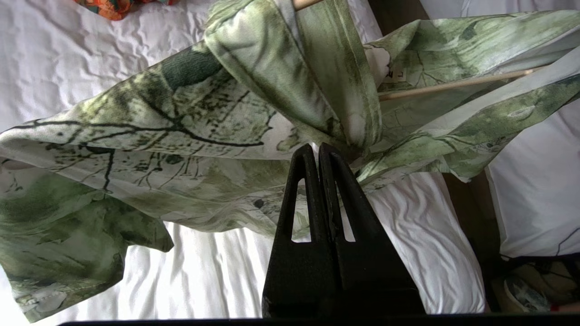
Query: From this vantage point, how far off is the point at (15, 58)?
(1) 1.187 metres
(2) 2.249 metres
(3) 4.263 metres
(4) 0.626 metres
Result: 4
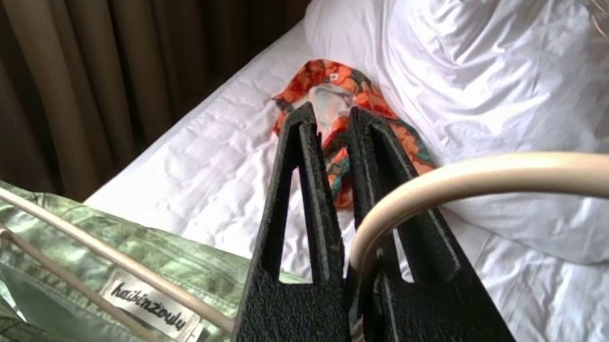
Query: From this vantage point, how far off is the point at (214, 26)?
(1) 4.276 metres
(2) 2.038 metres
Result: 2
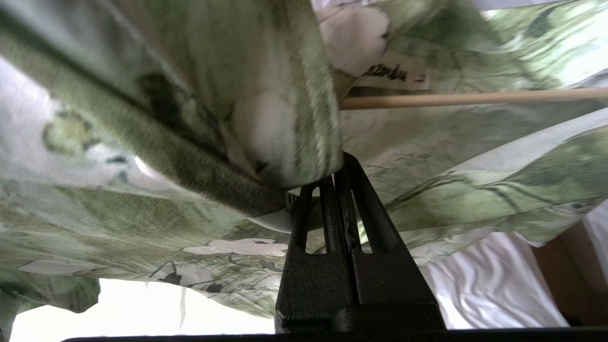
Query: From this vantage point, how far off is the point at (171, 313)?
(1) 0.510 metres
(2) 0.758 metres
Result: 1
